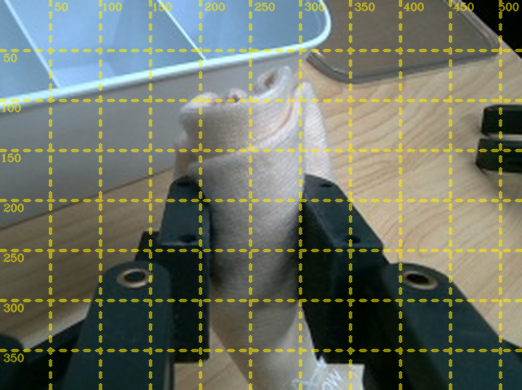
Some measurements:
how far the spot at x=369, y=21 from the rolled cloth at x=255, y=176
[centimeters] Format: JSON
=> {"answer_cm": 36.2}
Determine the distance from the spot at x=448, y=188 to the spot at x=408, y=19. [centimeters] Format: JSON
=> {"answer_cm": 21.2}
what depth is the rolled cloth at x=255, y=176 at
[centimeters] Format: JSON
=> {"answer_cm": 8.5}
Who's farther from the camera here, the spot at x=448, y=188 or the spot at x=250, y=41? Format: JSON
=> {"answer": "spot at x=448, y=188"}
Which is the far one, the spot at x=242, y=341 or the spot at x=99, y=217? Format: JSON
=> {"answer": "spot at x=99, y=217"}
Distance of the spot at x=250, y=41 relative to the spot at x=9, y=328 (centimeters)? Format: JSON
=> {"answer_cm": 17.3}
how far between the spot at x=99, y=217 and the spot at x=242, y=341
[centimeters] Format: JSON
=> {"answer_cm": 10.4}
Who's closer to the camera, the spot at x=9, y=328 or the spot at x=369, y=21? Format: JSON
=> {"answer": "spot at x=9, y=328"}
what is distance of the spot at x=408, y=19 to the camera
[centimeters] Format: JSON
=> {"answer_cm": 44.2}
